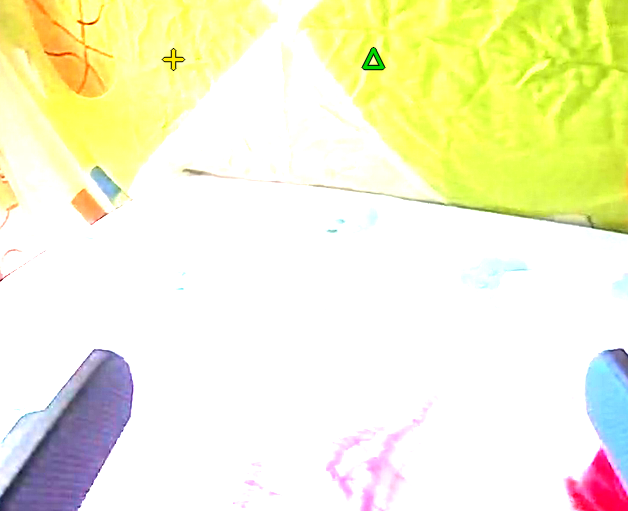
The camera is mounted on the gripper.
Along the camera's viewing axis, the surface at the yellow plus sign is 412 millimeters out.
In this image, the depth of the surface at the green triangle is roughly 339 millimeters.
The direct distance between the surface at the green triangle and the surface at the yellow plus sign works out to 173 millimeters.
